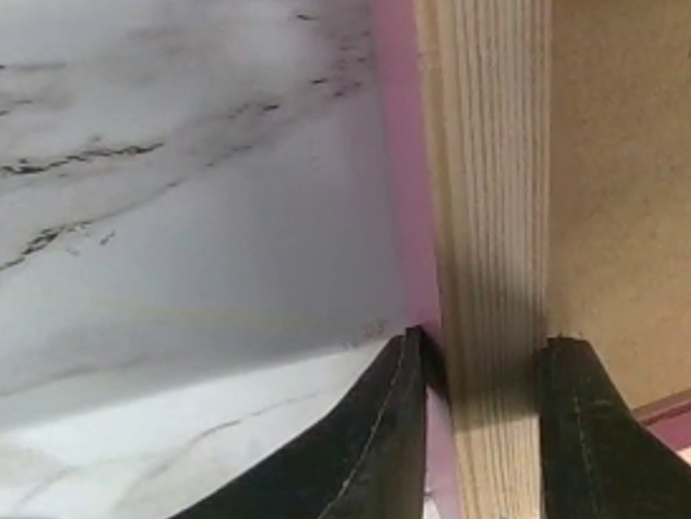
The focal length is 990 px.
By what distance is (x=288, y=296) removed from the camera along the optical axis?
0.15 m

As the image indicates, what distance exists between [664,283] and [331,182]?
0.06 m

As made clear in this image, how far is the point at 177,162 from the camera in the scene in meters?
0.13

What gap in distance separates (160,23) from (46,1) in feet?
0.04

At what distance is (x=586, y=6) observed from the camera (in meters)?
0.12

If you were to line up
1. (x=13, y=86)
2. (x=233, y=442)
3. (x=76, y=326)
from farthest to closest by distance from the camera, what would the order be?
(x=233, y=442)
(x=76, y=326)
(x=13, y=86)

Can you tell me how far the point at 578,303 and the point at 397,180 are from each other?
1.50 inches

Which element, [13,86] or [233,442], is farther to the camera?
[233,442]

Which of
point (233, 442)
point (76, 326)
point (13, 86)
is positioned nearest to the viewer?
point (13, 86)

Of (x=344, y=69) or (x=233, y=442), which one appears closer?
(x=344, y=69)

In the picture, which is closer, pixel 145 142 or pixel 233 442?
pixel 145 142

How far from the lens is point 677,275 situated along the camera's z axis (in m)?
0.15

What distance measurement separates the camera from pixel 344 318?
6.03 inches

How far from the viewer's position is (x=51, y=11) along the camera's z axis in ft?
0.36

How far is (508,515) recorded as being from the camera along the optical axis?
0.264ft

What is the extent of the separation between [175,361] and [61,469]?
0.083 feet

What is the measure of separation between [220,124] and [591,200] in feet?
0.17

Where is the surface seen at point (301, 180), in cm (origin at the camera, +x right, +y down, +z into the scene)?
(-0.5, -1.1, 13.4)

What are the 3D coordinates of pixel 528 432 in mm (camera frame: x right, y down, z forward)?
(19, 18, 101)

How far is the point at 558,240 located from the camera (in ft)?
0.47

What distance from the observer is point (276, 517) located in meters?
0.08

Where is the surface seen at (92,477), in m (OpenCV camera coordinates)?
(-0.037, 0.033, 0.160)
